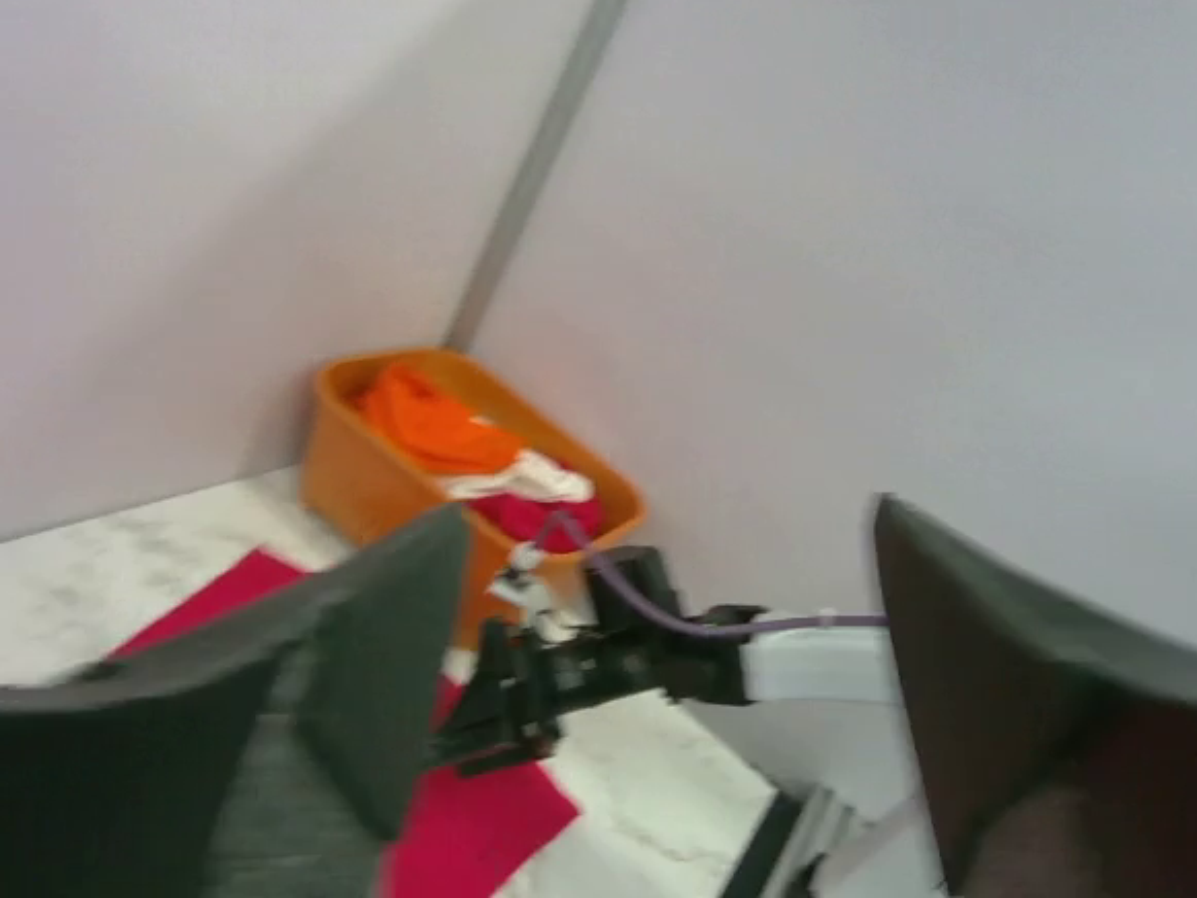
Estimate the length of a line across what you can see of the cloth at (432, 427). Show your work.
True size ≈ 17.7 cm
Opposite edges: (372, 387), (499, 471)
Size in the image = √((499 - 372)² + (471 - 387)²) = 152 px
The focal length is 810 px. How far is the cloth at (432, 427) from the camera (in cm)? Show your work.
Depth = focal length × true size / size in the image = 810 × 17.7 / 152 = 94.3 cm
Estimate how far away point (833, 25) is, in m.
0.85
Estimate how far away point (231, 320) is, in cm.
79.9
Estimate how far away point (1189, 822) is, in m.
0.06
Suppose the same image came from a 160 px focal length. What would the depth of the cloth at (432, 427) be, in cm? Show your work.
Depth = focal length × true size / size in the image = 160 × 17.7 / 152 = 18.6 cm
